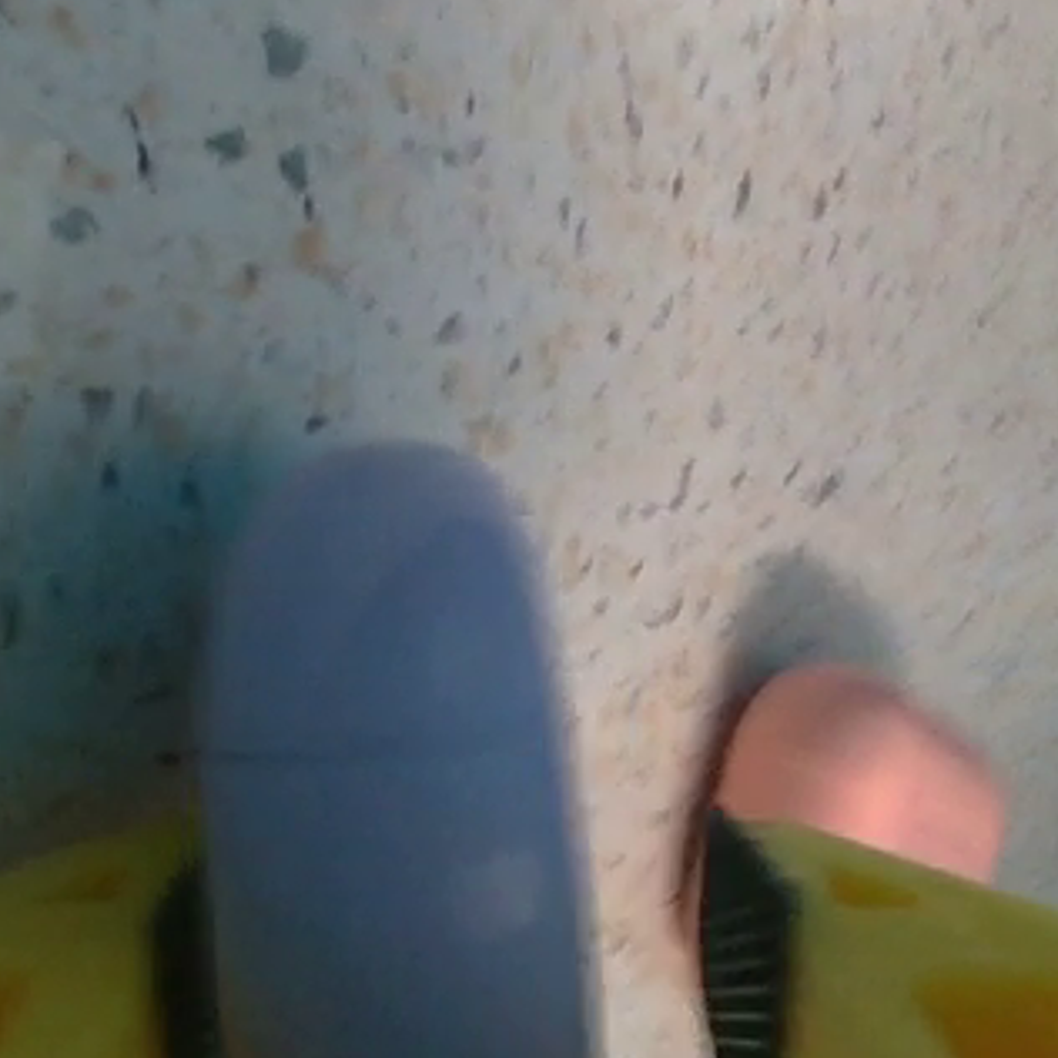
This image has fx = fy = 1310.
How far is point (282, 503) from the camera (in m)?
0.089
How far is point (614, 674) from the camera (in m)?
0.142
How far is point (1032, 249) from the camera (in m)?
0.235
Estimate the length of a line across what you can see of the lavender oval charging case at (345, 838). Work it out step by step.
Real size: about 2.5 cm
Opposite edges: (205, 853), (575, 816)
Size in pixels = sqrt((575 - 205)^2 + (853 - 816)^2) = 372 px
